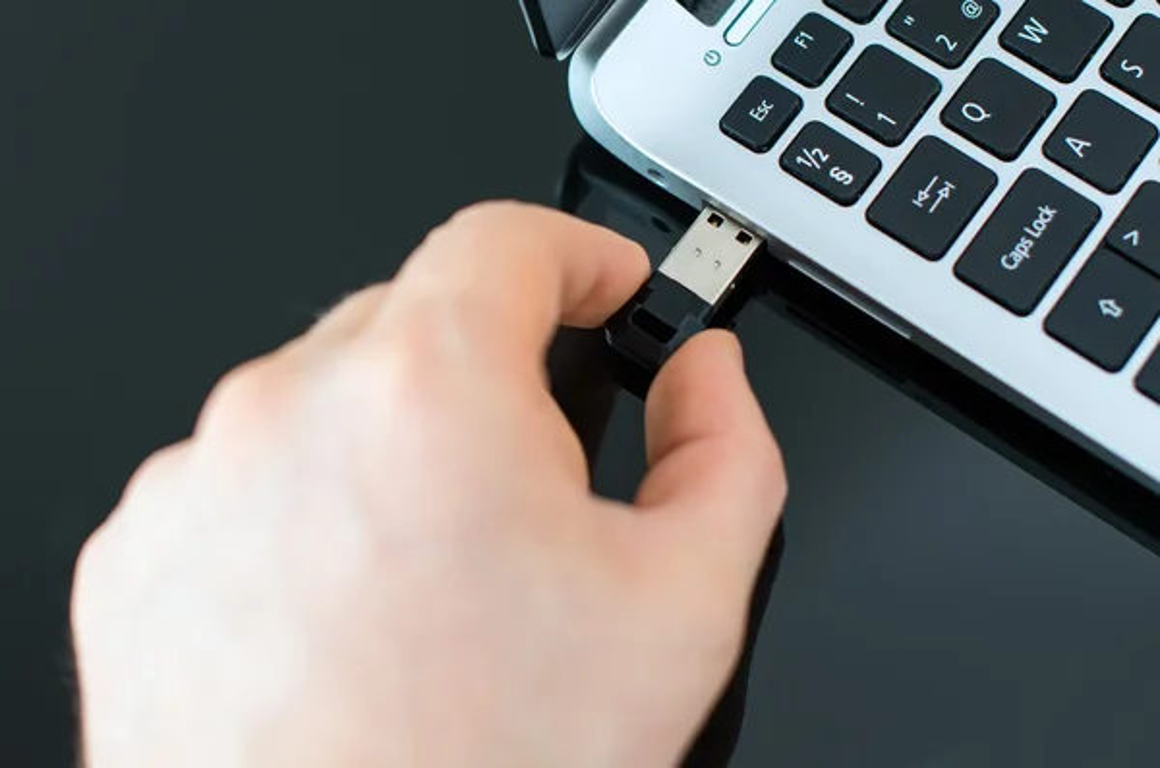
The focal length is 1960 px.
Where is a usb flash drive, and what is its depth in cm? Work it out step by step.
Pixel: (685, 293)
Edges: (627, 358), (743, 227)
Apparent span = √((743 - 627)² + (358 - 227)²) = 175 px
True span ≈ 2.9 cm
Depth = focal length × true span / apparent span = 1960 × 2.9 / 175 = 32.5 cm
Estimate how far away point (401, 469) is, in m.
0.265
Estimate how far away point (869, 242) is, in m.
0.321
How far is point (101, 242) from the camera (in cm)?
36.1
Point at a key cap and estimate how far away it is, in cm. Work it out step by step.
Pixel: (1027, 242)
Edges: (985, 295), (1070, 190)
Apparent span = √((1070 - 985)² + (295 - 190)²) = 135 px
True span ≈ 2.2 cm
Depth = focal length × true span / apparent span = 1960 × 2.2 / 135 = 31.9 cm
